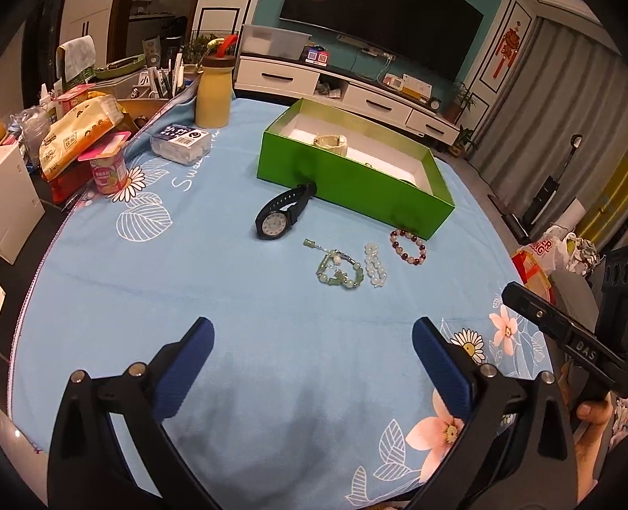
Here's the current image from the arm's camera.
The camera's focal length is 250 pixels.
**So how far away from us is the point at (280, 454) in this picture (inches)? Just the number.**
5.5

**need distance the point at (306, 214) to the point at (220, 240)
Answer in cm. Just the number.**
11.4

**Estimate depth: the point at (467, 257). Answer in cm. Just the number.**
36.0

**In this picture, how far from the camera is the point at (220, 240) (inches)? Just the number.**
9.7

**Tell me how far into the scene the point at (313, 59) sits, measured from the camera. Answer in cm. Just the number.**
138.7

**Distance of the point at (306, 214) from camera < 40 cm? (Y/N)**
Y

